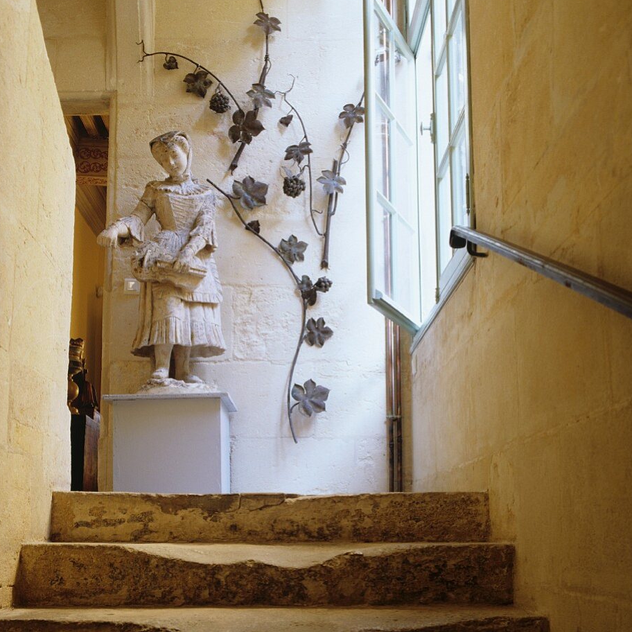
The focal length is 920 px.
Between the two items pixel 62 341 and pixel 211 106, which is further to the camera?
pixel 211 106

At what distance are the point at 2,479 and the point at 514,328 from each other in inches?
48.5

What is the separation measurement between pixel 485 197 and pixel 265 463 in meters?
2.74

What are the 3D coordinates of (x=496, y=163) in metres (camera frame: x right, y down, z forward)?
(0.49, -0.41, 2.49)

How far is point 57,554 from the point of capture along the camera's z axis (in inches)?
85.7

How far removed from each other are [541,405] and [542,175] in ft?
1.65

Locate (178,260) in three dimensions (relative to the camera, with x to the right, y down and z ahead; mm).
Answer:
(-681, -272, 4552)

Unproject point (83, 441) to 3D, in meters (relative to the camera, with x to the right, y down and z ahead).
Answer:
(-1.35, 0.73, 5.33)

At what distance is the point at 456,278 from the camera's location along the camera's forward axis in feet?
9.72

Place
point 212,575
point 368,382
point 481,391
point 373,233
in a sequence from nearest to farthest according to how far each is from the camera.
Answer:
point 212,575 < point 481,391 < point 373,233 < point 368,382

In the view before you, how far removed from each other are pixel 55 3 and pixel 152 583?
169 inches

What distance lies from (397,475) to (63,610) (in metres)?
3.03

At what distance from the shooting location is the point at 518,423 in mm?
2140

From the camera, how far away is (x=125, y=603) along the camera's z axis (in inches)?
84.2

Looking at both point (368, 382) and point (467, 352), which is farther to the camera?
point (368, 382)

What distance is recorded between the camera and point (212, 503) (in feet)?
8.14

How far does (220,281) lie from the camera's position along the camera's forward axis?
516cm

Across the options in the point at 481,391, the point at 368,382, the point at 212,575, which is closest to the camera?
the point at 212,575

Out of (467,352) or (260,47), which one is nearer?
(467,352)

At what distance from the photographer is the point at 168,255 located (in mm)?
4599

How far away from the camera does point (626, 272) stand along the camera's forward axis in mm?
1487

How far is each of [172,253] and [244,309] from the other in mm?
678

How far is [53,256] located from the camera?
253cm
